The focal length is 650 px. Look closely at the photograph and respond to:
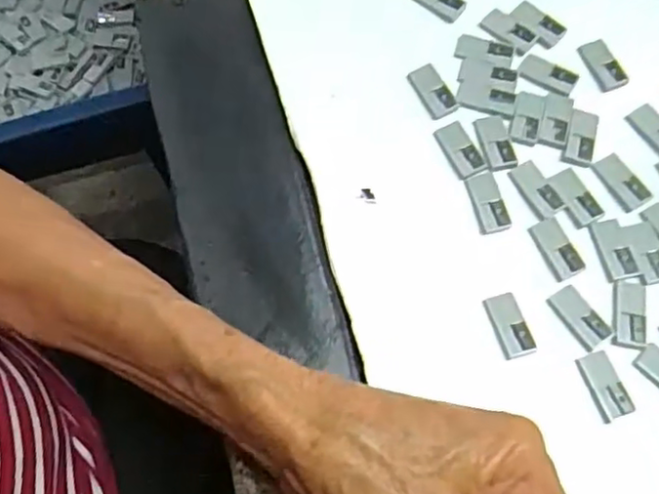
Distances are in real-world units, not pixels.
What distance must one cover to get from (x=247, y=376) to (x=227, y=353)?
0.01m

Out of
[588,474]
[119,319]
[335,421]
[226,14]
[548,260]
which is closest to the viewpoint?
[335,421]

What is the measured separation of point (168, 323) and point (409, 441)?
8.7cm

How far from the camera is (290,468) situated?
7.74 inches

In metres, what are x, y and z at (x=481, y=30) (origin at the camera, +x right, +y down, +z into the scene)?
(0.077, -0.109, 0.326)

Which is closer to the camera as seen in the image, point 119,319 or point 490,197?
point 119,319

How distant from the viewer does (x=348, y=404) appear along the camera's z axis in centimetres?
19.8

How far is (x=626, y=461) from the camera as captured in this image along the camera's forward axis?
0.849 ft

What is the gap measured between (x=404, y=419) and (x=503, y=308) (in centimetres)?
9.5

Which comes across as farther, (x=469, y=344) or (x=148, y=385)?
(x=469, y=344)

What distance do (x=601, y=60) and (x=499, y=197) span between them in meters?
0.09

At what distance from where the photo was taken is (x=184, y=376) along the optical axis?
0.22 metres

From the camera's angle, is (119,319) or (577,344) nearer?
(119,319)

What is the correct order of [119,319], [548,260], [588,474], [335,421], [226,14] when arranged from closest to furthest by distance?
1. [335,421]
2. [119,319]
3. [588,474]
4. [548,260]
5. [226,14]

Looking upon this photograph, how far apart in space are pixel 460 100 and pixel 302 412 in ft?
0.59

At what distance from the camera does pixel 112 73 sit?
514mm

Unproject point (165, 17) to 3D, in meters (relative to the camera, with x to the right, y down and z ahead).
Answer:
(-0.082, -0.115, 0.323)

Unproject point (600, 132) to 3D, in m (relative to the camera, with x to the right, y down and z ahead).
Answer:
(0.128, -0.054, 0.305)

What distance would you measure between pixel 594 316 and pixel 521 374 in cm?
4.1

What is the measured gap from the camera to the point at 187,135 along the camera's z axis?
29.8 cm

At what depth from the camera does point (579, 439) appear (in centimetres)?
26.1

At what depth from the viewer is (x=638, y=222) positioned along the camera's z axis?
292 millimetres

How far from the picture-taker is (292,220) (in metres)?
0.28
